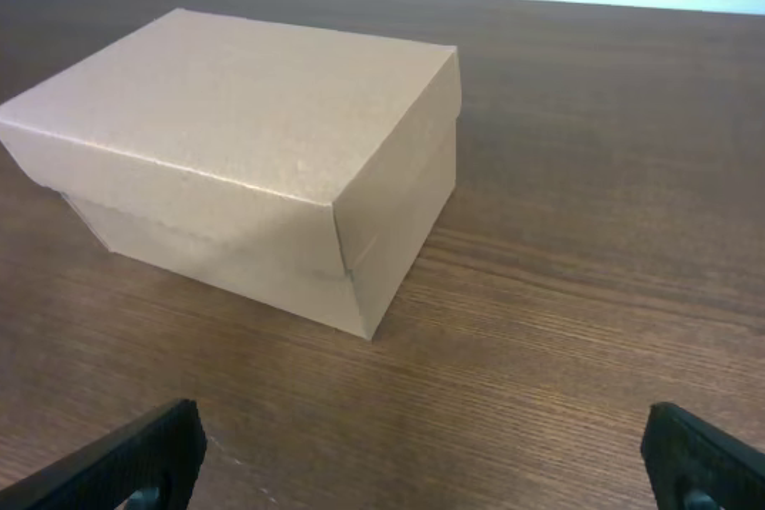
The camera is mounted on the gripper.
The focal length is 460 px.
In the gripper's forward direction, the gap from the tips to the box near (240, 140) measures thirteen centimetres.
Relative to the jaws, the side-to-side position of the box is eight centimetres to the left.
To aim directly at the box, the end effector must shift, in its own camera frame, up.
